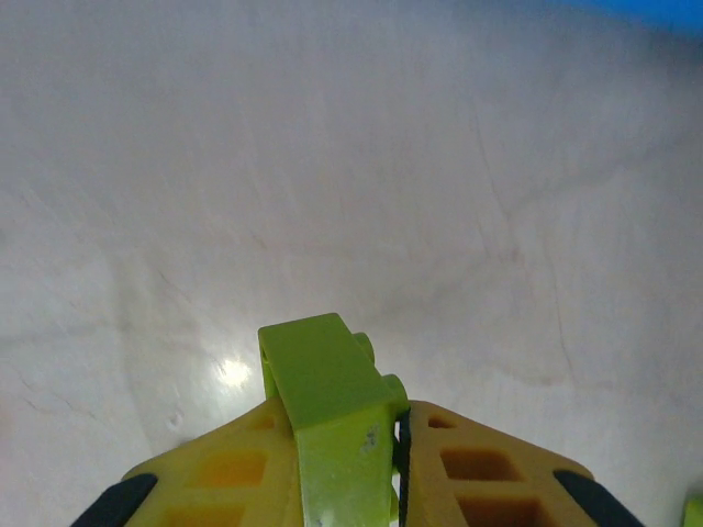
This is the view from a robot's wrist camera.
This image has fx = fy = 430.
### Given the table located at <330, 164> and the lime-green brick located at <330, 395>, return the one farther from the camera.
The table

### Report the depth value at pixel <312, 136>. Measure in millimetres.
158 millimetres

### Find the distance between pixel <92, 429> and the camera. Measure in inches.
7.7 inches

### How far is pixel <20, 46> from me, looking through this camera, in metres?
0.159 metres

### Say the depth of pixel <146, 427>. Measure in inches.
7.6 inches

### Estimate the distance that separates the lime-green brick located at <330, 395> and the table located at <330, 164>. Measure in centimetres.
10.1 centimetres

